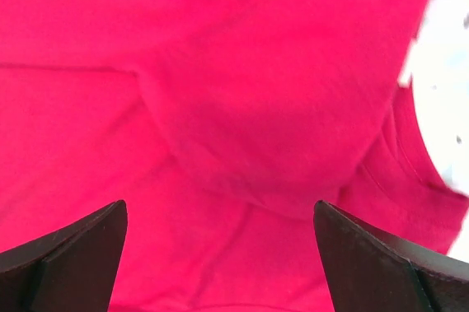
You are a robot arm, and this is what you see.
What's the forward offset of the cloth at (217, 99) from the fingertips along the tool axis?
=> ~95 mm.
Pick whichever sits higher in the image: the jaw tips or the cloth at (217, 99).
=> The cloth at (217, 99).
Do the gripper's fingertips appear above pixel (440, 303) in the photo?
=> Yes.
